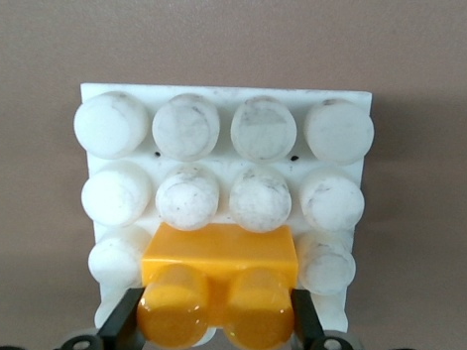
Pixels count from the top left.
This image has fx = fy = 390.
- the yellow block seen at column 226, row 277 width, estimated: 6 centimeters.
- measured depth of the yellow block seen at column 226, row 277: 15 centimeters.
